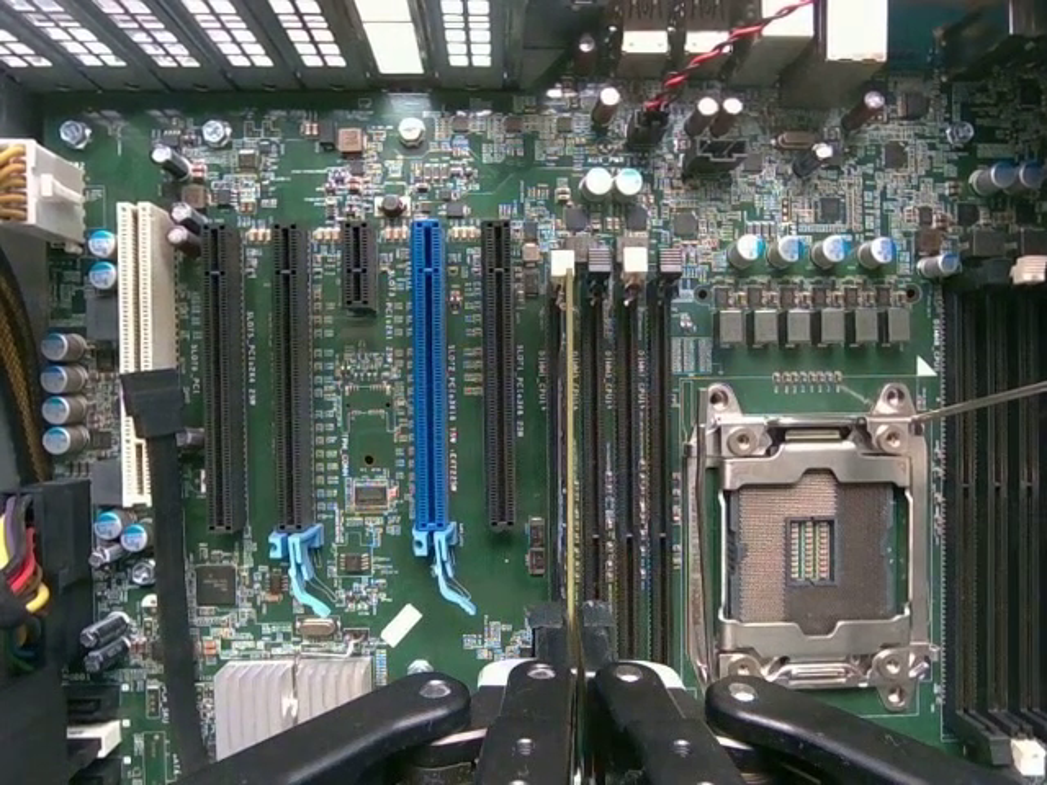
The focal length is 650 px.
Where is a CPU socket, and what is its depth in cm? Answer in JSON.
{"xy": [815, 560], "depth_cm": 19.9}
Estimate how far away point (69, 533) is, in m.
0.182
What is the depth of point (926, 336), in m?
0.202
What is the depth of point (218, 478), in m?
0.190
